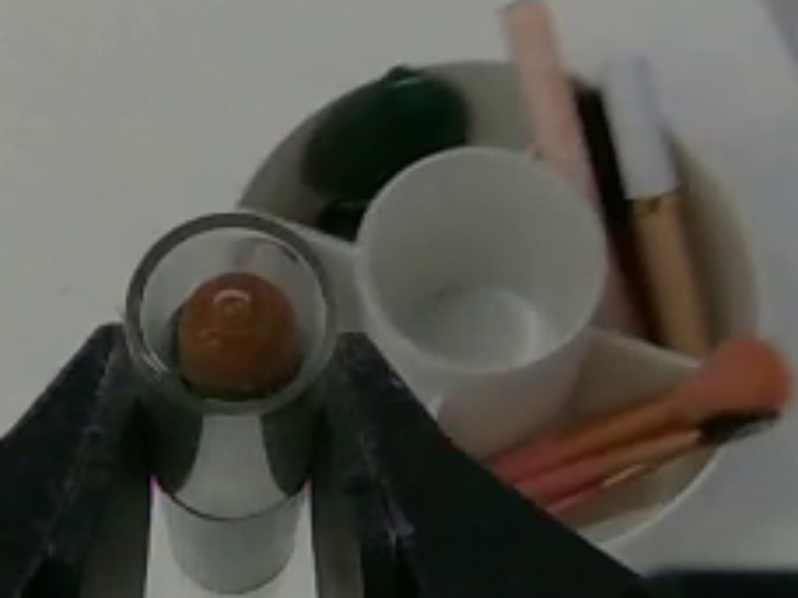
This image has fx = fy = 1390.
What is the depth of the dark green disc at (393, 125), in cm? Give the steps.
Real size ≈ 5.1 cm
Edge pixels: (305, 179), (455, 88)
Size in the image = √((455 - 305)² + (179 - 88)²) = 175 px
Depth = focal length · real size / size in the image = 1390 · 5.1 / 175 = 40.5 cm
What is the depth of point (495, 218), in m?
0.37
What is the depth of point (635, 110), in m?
0.39
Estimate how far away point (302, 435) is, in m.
0.12
